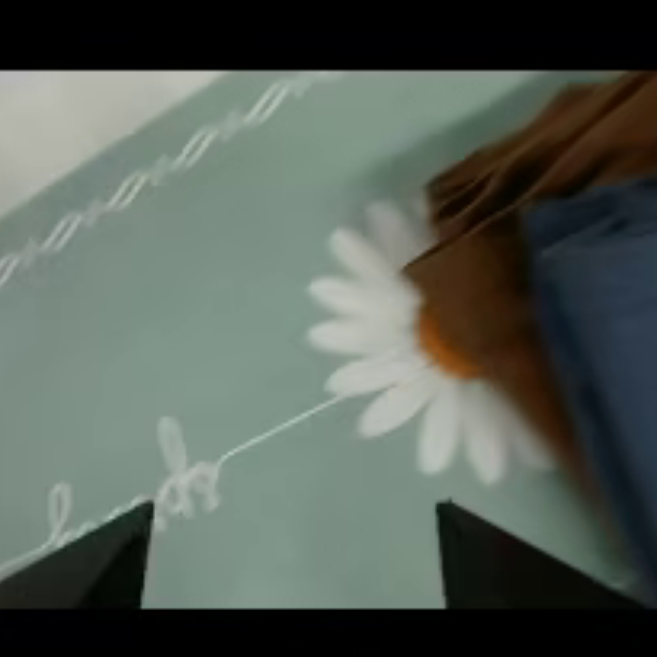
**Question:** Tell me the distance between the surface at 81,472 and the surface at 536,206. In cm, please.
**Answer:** My estimate is 23 centimetres.

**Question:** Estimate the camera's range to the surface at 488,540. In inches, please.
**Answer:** Estimated at 7 inches.

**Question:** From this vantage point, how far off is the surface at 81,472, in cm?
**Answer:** Approximately 34 centimetres.

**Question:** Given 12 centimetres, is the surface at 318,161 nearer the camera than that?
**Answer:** no

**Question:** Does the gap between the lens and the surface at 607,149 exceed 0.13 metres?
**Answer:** yes

